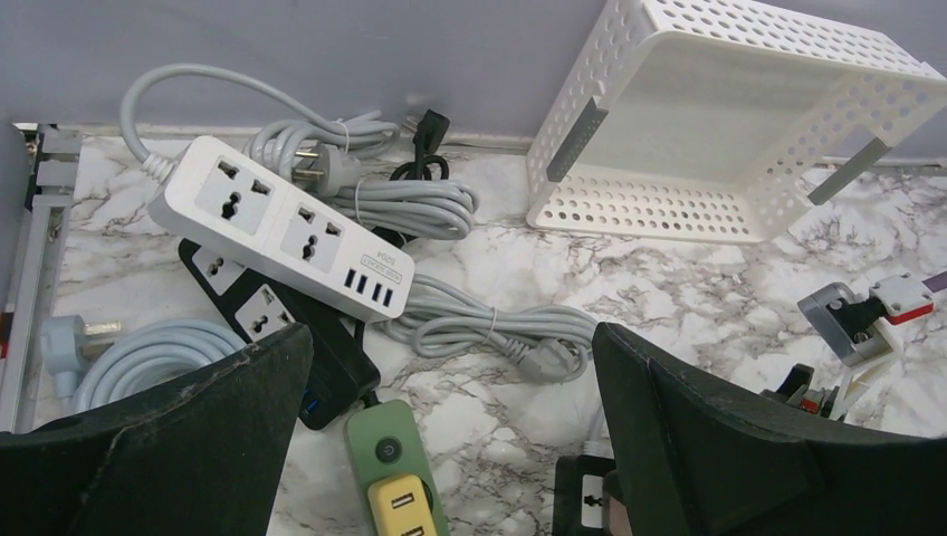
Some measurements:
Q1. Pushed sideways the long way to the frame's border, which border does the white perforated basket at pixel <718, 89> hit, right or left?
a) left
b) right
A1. a

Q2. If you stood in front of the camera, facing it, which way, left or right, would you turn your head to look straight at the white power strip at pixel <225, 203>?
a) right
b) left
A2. a

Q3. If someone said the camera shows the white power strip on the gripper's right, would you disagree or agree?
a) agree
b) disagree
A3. b

